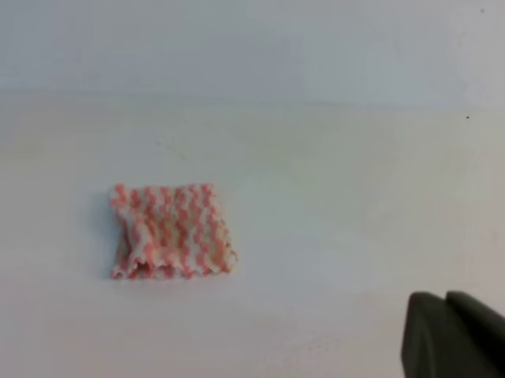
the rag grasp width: 9 cm
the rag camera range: 40 cm
